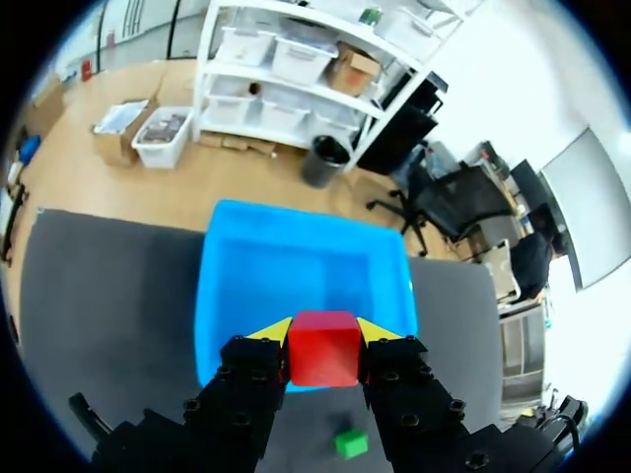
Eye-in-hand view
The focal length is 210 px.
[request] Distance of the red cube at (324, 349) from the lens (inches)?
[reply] 3.6 inches
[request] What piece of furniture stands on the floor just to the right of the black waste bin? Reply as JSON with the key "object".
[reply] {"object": "office chair"}
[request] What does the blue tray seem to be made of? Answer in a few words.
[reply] Smooth plastic
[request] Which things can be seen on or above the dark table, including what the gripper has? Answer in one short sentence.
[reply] There is a blue tray, a red cube in the gripper's jaws and a small green block.
